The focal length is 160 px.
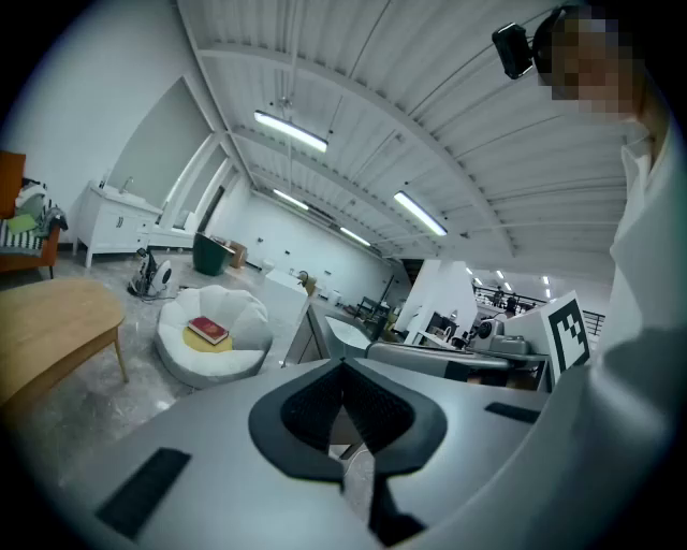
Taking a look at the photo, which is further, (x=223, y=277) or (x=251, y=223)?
(x=251, y=223)

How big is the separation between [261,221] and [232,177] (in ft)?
5.361

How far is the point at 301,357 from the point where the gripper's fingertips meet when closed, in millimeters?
1037

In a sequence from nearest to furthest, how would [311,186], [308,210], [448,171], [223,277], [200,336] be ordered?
[200,336] < [448,171] < [223,277] < [311,186] < [308,210]

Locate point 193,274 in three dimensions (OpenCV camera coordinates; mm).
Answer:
(-2597, -75, 2258)

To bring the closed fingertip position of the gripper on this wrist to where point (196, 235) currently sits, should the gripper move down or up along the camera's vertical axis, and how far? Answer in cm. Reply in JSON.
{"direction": "up", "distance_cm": 81.0}

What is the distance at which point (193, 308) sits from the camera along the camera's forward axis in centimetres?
104.7

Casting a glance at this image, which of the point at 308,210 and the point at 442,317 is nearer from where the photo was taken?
the point at 442,317

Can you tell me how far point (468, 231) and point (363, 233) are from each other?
9.896ft

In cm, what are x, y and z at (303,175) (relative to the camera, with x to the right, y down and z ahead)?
(-97.3, -253.6, 355.8)

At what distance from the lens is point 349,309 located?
5621 millimetres

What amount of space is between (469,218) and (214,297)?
3706 millimetres

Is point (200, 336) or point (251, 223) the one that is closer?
point (200, 336)

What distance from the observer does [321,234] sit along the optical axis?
5237mm

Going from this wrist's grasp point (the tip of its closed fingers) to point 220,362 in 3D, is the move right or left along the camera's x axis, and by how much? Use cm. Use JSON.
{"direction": "left", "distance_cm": 78.6}

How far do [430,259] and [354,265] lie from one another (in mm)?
2429

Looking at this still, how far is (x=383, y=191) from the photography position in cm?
290.9

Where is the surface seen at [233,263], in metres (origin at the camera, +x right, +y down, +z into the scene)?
(-3.076, -0.423, 4.081)

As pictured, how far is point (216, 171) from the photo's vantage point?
2922 mm

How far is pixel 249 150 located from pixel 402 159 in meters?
3.664

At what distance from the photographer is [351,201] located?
3896 mm

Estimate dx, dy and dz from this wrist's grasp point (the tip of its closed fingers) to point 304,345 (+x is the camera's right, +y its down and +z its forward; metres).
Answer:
(-0.265, 0.391, 0.916)

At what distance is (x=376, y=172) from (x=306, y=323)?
2.644m

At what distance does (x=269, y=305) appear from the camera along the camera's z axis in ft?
8.185

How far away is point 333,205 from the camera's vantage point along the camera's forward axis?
4.564 m

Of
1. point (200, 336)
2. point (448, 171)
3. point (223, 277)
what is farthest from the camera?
point (223, 277)

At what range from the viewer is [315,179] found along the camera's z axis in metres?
3.577
